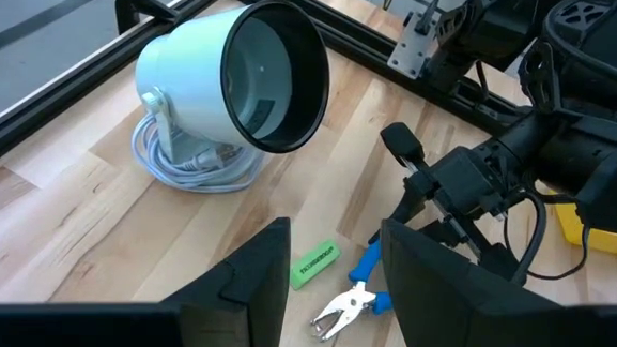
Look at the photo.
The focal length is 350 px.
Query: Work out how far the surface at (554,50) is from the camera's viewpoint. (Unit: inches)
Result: Roughly 11.4in
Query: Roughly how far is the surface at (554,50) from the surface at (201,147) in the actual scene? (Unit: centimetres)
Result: Roughly 32.4cm
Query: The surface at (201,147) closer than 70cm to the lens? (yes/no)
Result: Yes
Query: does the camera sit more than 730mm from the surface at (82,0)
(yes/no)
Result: Yes
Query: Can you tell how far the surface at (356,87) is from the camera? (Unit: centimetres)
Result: Roughly 51.1cm
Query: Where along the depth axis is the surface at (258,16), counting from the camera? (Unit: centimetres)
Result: Roughly 26.7cm
